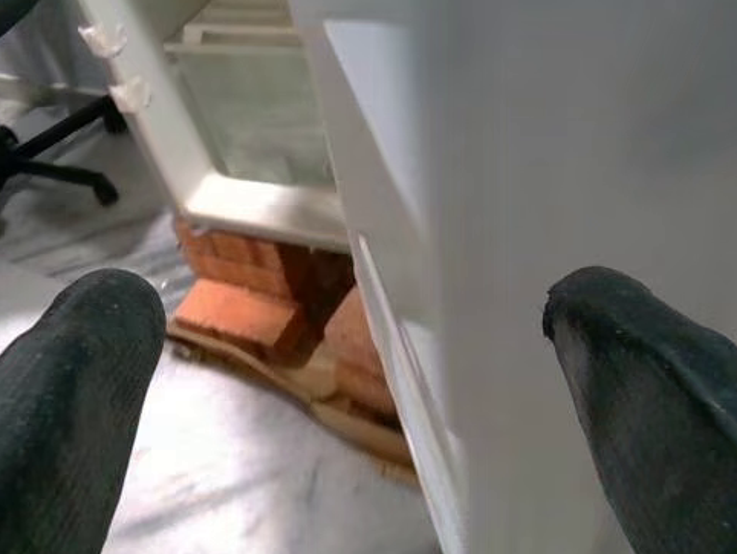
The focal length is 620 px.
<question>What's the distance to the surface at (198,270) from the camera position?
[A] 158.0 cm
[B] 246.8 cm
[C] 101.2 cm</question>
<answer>[C]</answer>
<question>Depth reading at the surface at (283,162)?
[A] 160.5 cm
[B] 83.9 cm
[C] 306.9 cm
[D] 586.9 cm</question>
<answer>[B]</answer>
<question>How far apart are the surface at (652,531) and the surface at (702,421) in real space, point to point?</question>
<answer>1.9 cm.</answer>
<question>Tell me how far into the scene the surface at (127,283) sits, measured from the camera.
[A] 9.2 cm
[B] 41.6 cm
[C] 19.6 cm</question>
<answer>[A]</answer>
